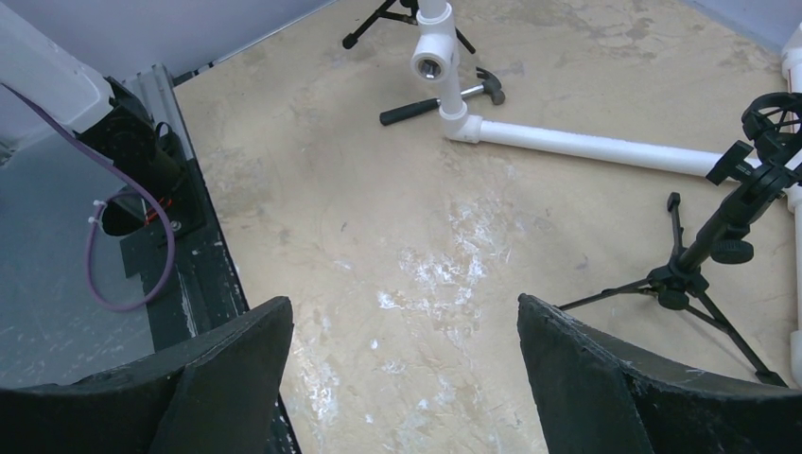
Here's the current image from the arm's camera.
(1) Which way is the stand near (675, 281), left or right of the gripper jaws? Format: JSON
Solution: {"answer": "right"}
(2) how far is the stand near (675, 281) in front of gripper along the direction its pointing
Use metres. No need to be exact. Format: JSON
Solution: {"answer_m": 0.12}
